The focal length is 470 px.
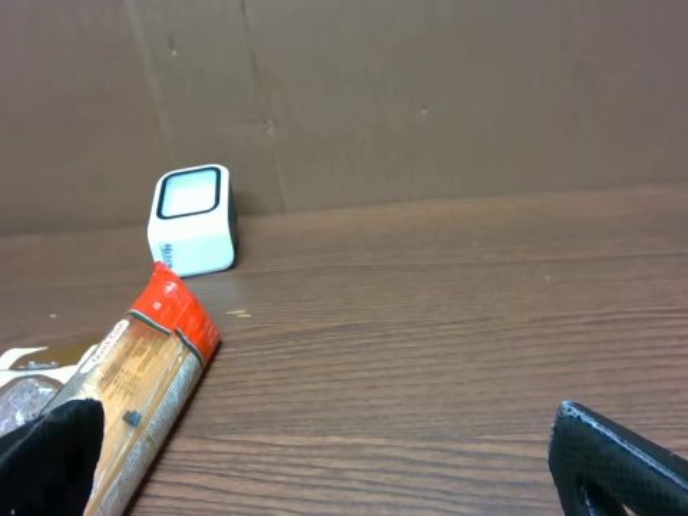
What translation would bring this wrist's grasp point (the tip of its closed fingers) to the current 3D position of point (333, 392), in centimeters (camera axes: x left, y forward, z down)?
(0.3, 24.4, 6.3)

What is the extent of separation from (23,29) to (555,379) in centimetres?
70.5

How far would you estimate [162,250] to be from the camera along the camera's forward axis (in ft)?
1.63

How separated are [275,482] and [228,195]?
33.5cm

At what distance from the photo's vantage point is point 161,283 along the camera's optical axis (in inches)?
14.29

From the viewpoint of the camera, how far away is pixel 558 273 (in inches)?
17.20

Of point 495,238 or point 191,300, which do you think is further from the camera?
point 495,238

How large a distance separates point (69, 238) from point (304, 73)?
421mm

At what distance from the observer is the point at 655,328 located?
1.173 feet

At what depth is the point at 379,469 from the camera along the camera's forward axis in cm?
27.9

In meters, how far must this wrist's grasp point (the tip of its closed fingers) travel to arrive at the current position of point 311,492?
0.20

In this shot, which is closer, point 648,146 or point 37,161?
point 648,146

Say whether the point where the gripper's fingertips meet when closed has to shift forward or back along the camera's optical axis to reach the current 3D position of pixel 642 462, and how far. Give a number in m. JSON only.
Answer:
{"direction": "back", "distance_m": 0.025}

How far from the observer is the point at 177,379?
1.074 ft

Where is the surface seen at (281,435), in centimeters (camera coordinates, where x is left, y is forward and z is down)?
(4.2, 31.0, 11.9)

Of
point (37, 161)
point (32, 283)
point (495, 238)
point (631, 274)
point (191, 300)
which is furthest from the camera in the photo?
point (37, 161)

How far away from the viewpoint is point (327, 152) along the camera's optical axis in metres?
0.60

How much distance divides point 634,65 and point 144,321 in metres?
0.56

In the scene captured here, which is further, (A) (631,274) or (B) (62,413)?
(A) (631,274)

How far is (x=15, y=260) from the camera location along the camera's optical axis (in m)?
0.62

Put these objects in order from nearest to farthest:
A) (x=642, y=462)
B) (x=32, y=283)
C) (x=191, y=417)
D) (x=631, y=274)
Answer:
(x=642, y=462) < (x=191, y=417) < (x=631, y=274) < (x=32, y=283)

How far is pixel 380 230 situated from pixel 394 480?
0.33 metres

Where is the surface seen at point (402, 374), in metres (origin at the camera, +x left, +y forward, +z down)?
(-0.043, 0.346, 0.086)

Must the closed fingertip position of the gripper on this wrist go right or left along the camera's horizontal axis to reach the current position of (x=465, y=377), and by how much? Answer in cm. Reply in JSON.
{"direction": "right", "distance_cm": 9.1}

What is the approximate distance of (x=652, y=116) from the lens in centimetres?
54.4

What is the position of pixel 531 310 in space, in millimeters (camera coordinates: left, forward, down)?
(-156, 395, 44)

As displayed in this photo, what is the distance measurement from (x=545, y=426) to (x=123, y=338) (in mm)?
286
